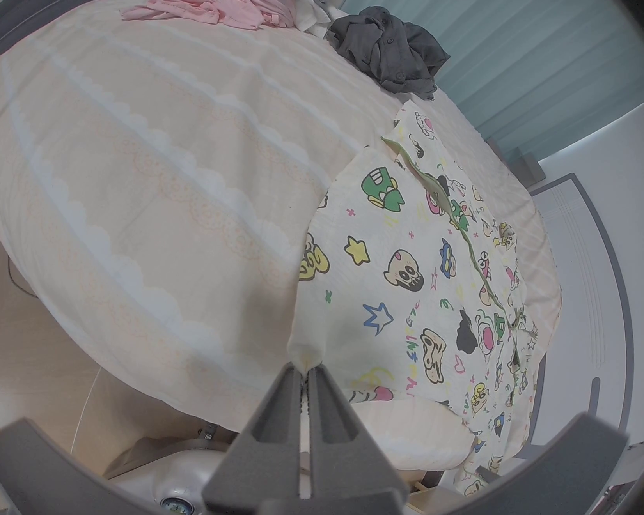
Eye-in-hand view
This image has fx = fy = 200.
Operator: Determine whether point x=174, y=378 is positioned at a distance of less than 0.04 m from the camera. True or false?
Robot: False.
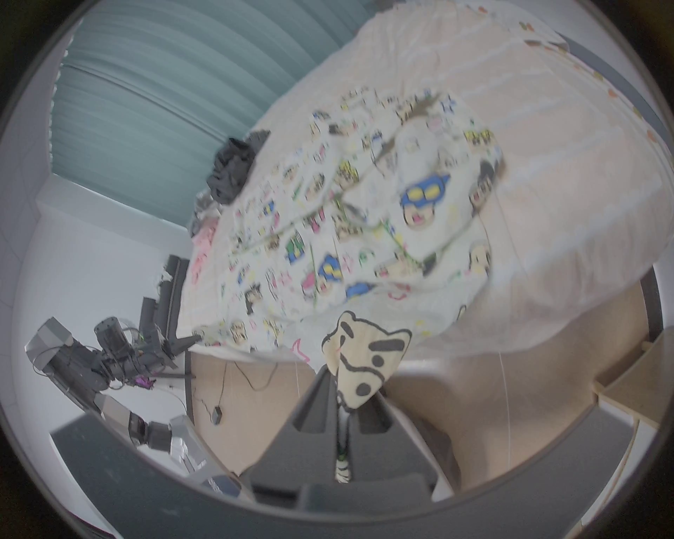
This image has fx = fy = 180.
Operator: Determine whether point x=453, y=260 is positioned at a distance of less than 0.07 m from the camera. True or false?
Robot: False.
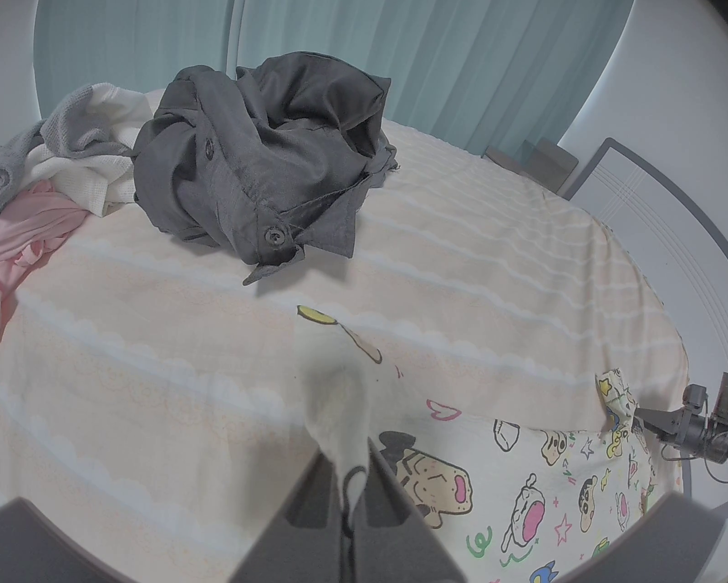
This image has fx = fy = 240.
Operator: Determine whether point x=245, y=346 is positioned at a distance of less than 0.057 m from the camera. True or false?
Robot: False.
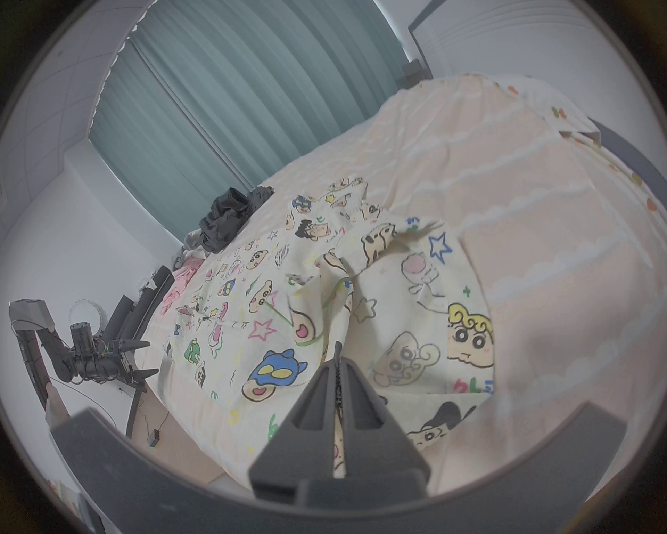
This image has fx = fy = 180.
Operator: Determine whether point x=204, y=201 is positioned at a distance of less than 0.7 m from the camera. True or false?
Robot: False.
